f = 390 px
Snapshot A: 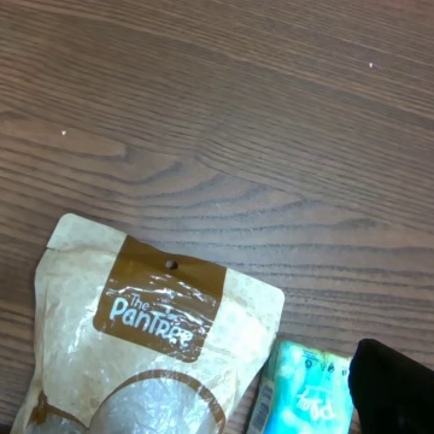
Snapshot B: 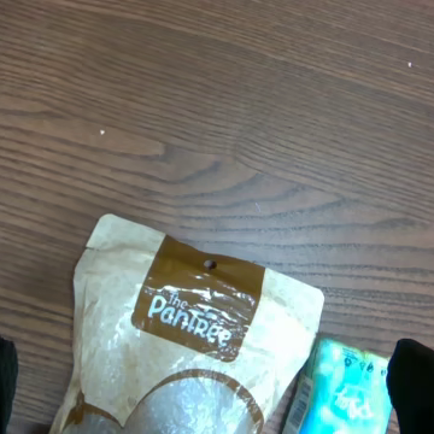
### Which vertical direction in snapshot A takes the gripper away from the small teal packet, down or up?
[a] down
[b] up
b

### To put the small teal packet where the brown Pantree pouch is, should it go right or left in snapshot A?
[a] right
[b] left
b

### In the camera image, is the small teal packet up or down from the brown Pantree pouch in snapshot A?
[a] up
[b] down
b

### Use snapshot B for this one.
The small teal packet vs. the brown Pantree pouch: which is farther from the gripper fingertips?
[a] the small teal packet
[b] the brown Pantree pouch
a

